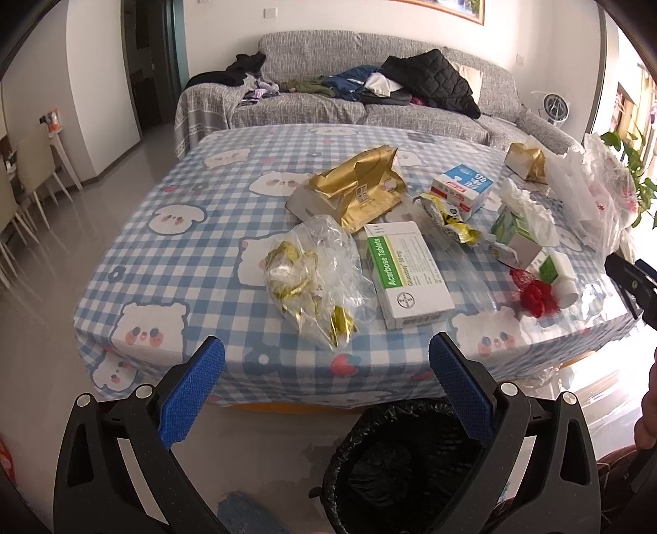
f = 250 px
How far away does pixel x=381, y=115 sit from the point where this was shot? Use m. Number only.
0.955
Guess how far pixel x=449, y=258 is from the lens. Use m. Number only.
0.269
Which object has the greater depth, pixel x=406, y=418 or pixel x=298, y=274?
pixel x=406, y=418
Identify the one closer to the camera: pixel x=205, y=68 or pixel x=422, y=342.
pixel x=422, y=342
What's the camera depth reading for pixel x=164, y=83? Use m. Number only.
2.148
Measure the straight-line distance from pixel x=422, y=342 to pixel x=406, y=418. Use m. Number only.
0.213
What's the spatial distance between pixel x=381, y=115 and pixel x=449, y=258? Use m. Number only.
0.966
